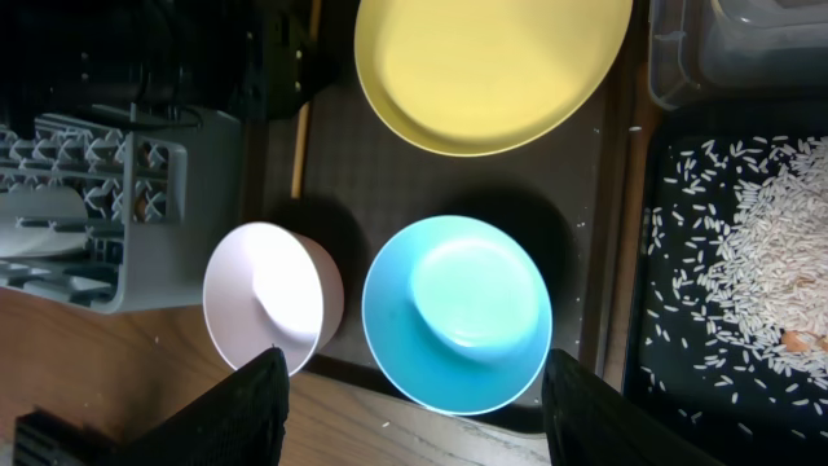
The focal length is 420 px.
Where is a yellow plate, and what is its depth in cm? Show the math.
Pixel: (481, 70)
Endpoints: (360, 78), (602, 78)
Span in pixels = 602 - 360 = 242 px
Physical span ≈ 16.5 cm
Depth = focal length × physical span / span in pixels = 420 × 16.5 / 242 = 28.6 cm
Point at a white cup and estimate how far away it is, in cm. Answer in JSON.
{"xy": [274, 293], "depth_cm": 36.2}
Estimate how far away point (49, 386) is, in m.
0.520
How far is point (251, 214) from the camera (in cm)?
37.7
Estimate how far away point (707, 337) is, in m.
0.238
